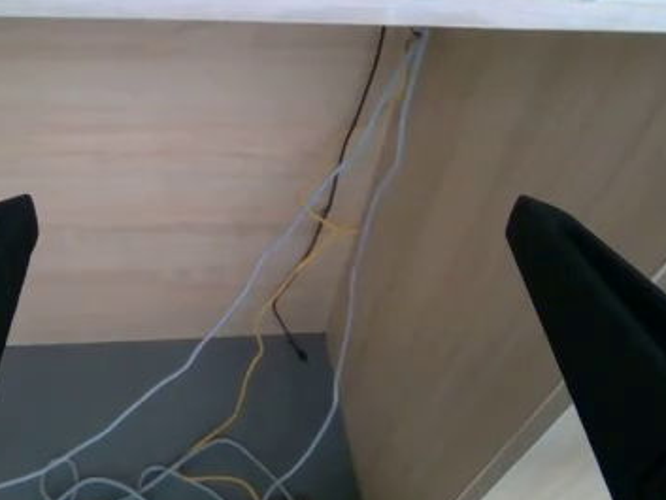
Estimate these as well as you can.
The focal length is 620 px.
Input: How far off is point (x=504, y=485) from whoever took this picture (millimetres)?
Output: 694
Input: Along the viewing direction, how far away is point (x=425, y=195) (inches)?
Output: 31.5
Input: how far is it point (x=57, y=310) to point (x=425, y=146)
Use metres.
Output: 0.688
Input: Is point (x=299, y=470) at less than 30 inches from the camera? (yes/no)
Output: No
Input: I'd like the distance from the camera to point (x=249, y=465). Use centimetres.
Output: 105.9
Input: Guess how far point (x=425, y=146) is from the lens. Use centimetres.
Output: 79.3
